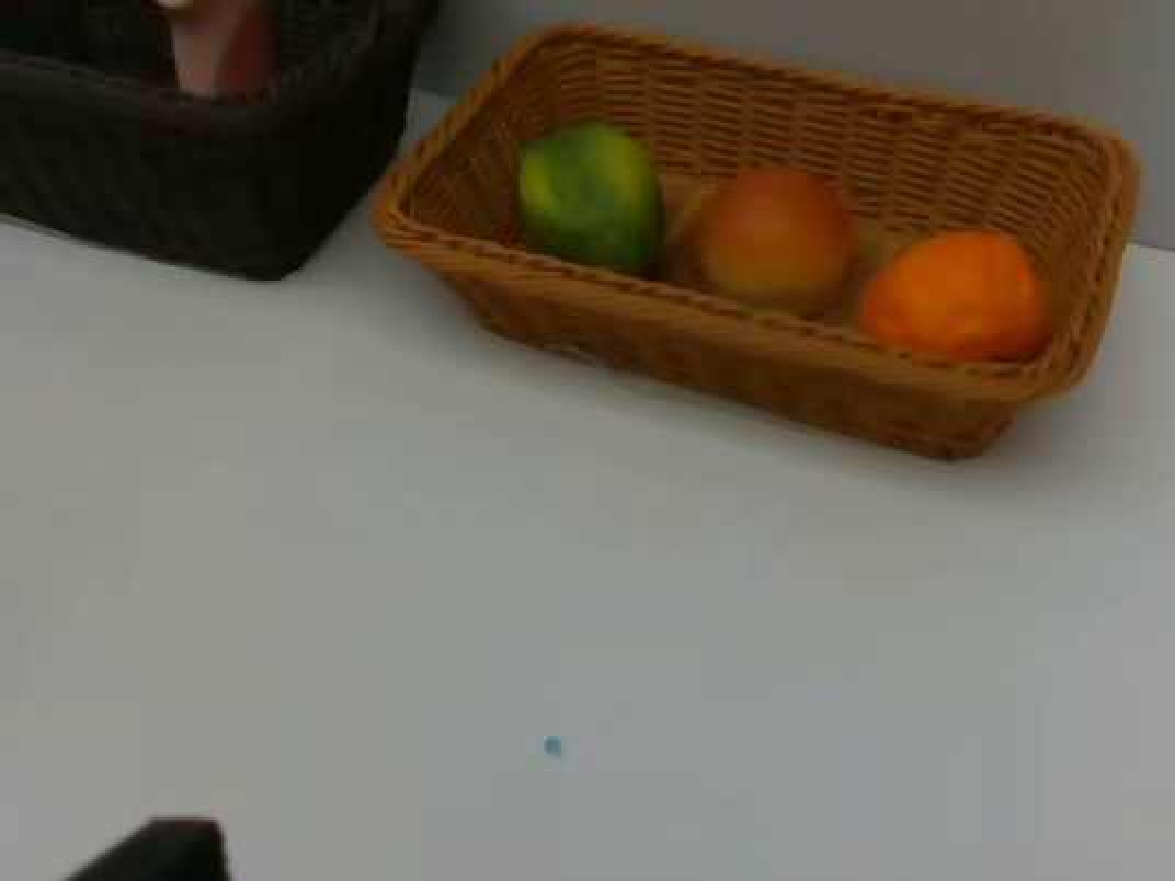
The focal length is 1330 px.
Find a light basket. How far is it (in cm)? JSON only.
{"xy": [768, 349], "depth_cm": 49.1}
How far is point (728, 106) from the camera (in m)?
0.603
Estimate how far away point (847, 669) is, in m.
0.464
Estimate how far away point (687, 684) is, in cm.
45.6
